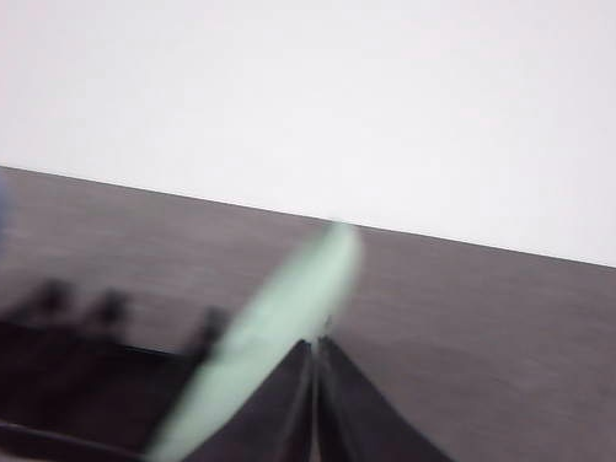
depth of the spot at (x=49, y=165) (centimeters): 90
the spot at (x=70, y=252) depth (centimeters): 66
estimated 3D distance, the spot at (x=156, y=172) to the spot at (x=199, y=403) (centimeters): 52
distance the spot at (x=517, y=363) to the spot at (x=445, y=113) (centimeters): 32
